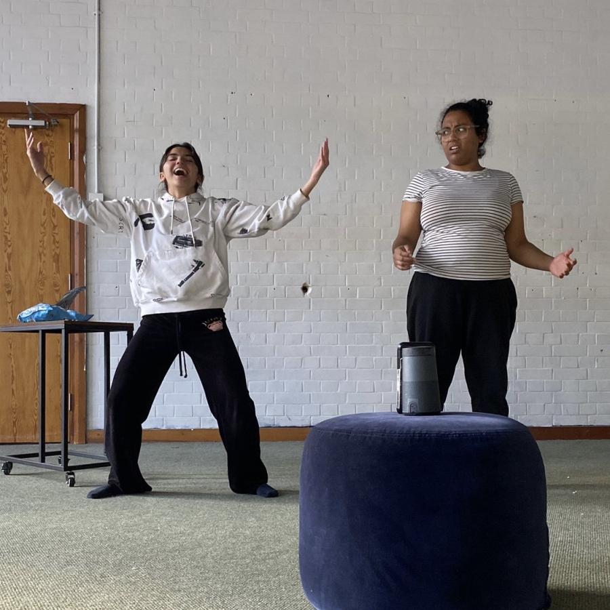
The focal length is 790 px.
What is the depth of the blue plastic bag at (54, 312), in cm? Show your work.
Edges: (17, 317), (92, 315)
Physical size ≈ 36.6 cm
Size in pixels = √((92 - 17)² + (317 - 315)²) = 75 px
Depth = focal length · physical size / size in pixels = 790 · 36.6 / 75 = 385.5 cm
